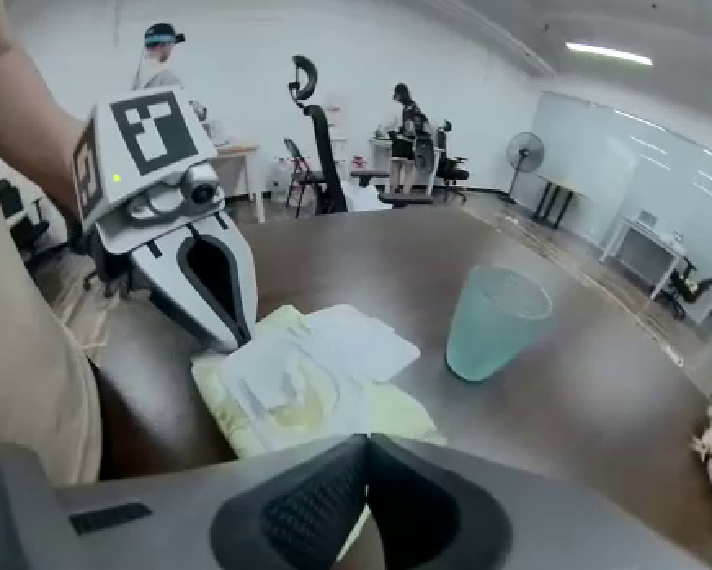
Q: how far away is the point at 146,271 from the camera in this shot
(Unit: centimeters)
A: From where the picture was taken, the point at 146,271 is about 13.7 cm away.
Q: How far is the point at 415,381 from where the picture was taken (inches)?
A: The z-distance from the camera to the point at 415,381 is 8.8 in.
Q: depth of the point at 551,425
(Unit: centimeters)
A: Along the camera's viewing axis, the point at 551,425 is 18.0 cm out.
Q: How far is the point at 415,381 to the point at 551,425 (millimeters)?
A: The point at 415,381 and the point at 551,425 sit about 151 mm from each other.
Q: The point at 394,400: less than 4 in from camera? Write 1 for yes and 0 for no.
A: 0
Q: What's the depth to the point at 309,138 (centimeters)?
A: In this image, the depth of the point at 309,138 is roughly 294.0 cm.
